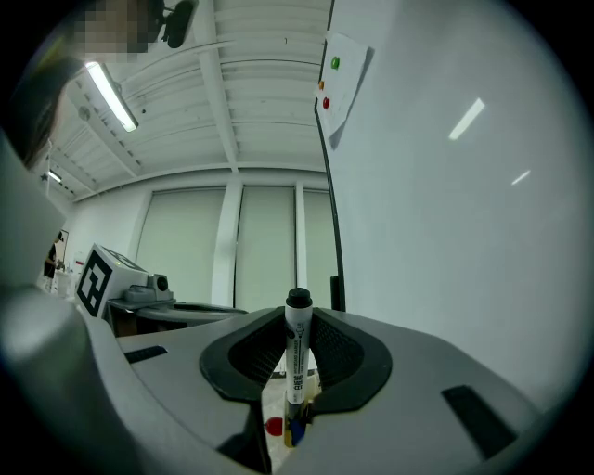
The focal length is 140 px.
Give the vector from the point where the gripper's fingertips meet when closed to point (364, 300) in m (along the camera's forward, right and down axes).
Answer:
(0.054, 0.093, 0.030)

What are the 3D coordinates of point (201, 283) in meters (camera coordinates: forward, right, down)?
(1.623, -1.284, 0.647)

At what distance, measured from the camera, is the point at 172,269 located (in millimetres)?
1601

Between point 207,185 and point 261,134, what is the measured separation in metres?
1.120

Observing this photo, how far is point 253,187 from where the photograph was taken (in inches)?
81.58

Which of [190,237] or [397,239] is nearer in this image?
[397,239]

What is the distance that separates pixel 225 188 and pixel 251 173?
493mm

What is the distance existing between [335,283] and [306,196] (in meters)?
2.013

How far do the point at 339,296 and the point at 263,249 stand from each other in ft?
5.688

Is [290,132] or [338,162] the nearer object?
[338,162]

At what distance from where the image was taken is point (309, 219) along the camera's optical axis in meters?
2.037

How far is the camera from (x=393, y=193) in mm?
111

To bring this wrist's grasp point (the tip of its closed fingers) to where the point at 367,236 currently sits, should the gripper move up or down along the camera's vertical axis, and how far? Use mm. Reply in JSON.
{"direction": "up", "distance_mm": 52}

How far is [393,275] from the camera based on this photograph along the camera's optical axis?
0.115 metres

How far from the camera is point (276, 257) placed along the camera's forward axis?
1.871 metres

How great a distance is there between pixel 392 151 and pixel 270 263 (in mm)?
1852

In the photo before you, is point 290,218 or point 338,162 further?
point 290,218

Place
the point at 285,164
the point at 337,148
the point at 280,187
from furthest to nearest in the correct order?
the point at 280,187, the point at 285,164, the point at 337,148

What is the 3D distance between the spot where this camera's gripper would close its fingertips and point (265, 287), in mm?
1817

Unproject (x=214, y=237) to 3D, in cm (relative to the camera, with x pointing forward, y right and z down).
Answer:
(179.3, -114.9, 3.5)

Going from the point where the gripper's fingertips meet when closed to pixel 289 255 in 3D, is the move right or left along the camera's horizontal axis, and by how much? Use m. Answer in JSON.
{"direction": "left", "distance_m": 0.105}

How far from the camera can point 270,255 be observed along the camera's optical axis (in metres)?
1.867

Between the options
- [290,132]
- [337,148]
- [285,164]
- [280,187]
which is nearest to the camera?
[337,148]

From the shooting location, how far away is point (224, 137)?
1.351 meters

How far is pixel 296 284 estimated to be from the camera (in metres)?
1.817

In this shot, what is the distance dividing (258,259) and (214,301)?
768 mm

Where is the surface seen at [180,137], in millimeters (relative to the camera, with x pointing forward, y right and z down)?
(1360, -1612, -1351)
